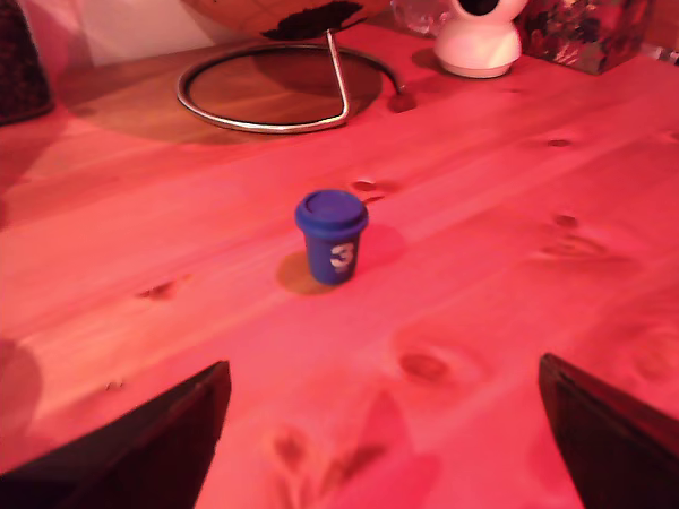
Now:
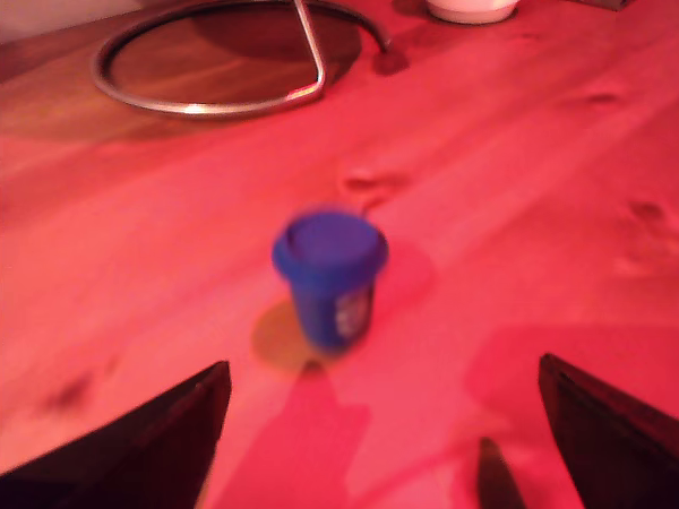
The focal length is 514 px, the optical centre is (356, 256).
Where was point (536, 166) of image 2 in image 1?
[495, 186]
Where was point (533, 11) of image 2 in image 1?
[525, 71]
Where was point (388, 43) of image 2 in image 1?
[402, 88]
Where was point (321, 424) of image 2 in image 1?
[315, 322]
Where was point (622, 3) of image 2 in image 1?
[599, 70]
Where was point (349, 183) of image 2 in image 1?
[356, 184]
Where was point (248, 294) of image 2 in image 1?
[276, 247]
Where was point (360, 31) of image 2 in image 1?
[382, 76]
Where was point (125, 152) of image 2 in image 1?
[198, 150]
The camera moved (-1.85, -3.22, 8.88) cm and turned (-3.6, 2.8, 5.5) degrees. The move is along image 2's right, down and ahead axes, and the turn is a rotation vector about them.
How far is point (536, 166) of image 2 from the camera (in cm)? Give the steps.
Same point in image 1: (495, 186)
Lens distortion: small
Corrected for the turn = (495, 186) rotated by (3.6, -2.8, -5.5) degrees = (461, 142)
Parallax in x = 461 − 536 = -75 px
Pixels from centre = 461 − 356 = 105 px
Depth = (focal length × move right − pixels from centre × move ahead) / parallax = (514 × (-1.85) − 105 × 8.88) / (-75) = (-950.9 − 932.4) / (-75) = -1883.3 / (-75) = 25.1 cm
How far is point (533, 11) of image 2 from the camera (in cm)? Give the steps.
Same point in image 1: (525, 71)
Lens distortion: small
Corrected for the turn = (525, 71) rotated by (3.6, -2.8, -5.5) degrees = (481, 22)
Parallax in x = 481 − 533 = -52 px
Pixels from centre = 481 − 356 = 125 px
Depth = (focal length × move right − pixels from centre × move ahead) / parallax = (514 × (-1.85) − 125 × 8.88) / (-52) = (-950.9 − 1110) / (-52) = -2060.9 / (-52) = 39.6 cm
